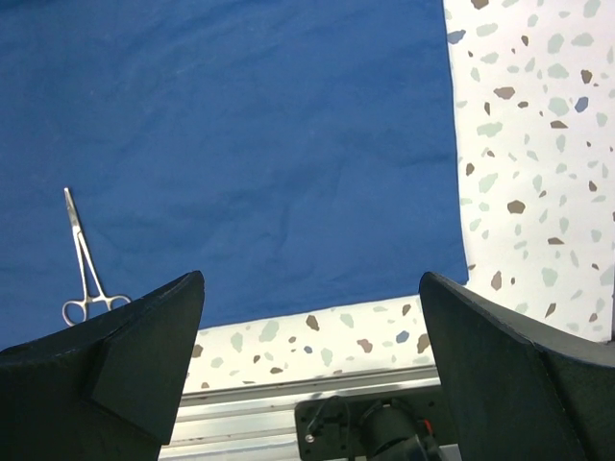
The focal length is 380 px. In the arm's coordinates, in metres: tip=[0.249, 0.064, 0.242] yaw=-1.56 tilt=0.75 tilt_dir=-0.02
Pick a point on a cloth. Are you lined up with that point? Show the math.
Cloth: pixel (261, 144)
Spot straight below the gripper: (306, 226)
Error right in the picture ≈ -0.043 m
Error up in the picture ≈ 0.078 m
Picture right, in the arm's axes = (cos(yaw), sin(yaw)) = (cos(-1.56), sin(-1.56)) = (0.011, -1.000)
Picture up, in the arm's axes = (-sin(yaw), cos(yaw)) = (1.000, 0.011)
Move = error right · picture right + error up · picture up = -0.043 · (0.011, -1.000) + 0.078 · (1.000, 0.011) = (0.078, 0.044) m
New position = tip + move = (0.249, 0.064) + (0.078, 0.044) = (0.327, 0.108) m
Length of the move = √(0.078² + 0.044²) = 0.090 m
Lined up (within 0.02 m)? 0.090 ≥ 0.02, so no
